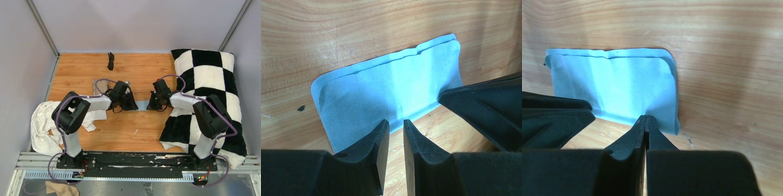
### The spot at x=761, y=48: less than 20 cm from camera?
Yes.

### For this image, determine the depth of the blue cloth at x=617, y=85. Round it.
Around 15 cm.

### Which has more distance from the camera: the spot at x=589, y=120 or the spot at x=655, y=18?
The spot at x=589, y=120.

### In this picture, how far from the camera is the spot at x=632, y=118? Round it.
Around 16 cm.

